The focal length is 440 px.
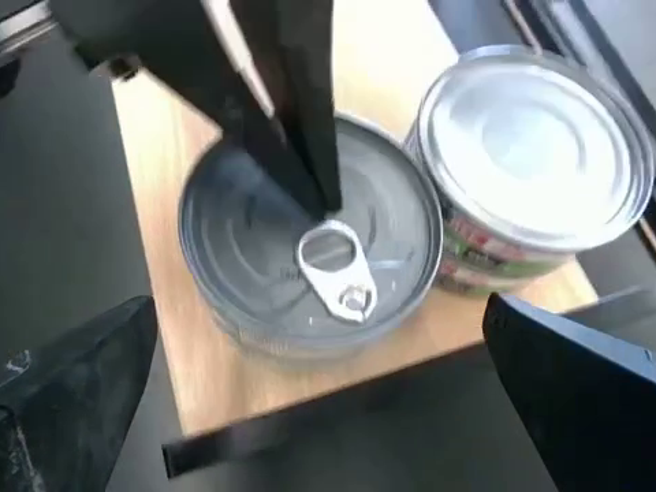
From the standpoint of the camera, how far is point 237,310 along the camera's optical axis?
13.2 centimetres

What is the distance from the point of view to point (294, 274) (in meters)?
0.140

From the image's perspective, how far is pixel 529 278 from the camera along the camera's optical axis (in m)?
0.179

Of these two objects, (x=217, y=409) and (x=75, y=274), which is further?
(x=75, y=274)

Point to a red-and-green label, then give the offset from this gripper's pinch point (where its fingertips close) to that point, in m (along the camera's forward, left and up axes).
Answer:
[491,256], offset (0.057, -0.058, 0.015)

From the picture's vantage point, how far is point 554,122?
0.579 feet

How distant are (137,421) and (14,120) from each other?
298mm

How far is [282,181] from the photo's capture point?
0.134 metres

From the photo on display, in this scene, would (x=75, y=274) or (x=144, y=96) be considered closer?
(x=144, y=96)

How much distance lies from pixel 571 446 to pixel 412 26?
0.838ft

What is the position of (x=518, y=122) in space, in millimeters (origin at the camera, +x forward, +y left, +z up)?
(175, -72, 47)

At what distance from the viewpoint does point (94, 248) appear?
1.144ft

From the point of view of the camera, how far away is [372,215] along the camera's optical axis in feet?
0.497

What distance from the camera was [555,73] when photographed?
185 millimetres

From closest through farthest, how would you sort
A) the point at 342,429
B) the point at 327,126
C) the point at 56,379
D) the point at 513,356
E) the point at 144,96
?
the point at 56,379 < the point at 513,356 < the point at 327,126 < the point at 144,96 < the point at 342,429

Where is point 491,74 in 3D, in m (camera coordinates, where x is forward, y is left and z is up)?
(0.184, -0.065, 0.069)

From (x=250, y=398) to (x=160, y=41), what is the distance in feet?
0.454

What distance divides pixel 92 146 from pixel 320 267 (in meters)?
0.336
